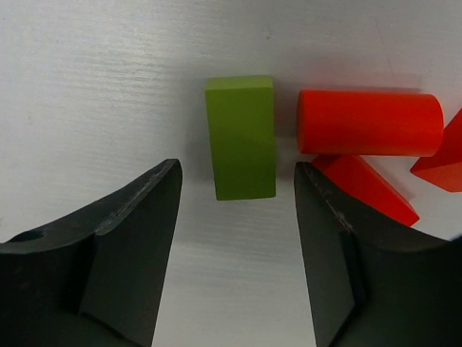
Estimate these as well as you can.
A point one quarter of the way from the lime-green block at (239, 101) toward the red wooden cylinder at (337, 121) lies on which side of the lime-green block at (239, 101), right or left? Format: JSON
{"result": "right"}
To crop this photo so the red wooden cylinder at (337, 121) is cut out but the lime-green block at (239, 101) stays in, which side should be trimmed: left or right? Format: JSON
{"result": "right"}
